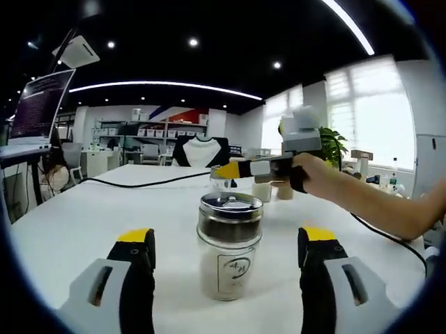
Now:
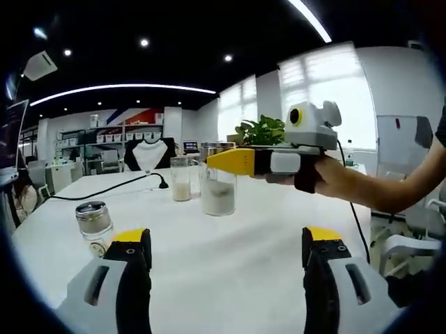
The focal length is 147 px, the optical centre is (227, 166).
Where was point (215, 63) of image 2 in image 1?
[263, 70]
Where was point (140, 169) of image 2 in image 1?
[189, 165]
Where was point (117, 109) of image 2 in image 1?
[160, 106]
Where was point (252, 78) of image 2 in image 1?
[299, 88]
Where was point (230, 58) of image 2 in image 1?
[279, 65]
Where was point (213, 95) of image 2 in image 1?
[259, 102]
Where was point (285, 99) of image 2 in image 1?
[331, 111]
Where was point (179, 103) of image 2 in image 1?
[224, 106]
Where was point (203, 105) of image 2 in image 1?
[248, 110]
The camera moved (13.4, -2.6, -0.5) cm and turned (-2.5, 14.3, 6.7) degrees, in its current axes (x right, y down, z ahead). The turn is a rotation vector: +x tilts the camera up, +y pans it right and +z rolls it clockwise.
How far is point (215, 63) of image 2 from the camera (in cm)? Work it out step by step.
Same point in image 1: (263, 70)
Lens distortion: too large to triangulate
Depth by eye ≈ 288.8 cm
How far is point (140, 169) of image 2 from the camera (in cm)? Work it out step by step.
Same point in image 1: (189, 165)
Lens distortion: too large to triangulate
Depth by eye ≈ 104.6 cm
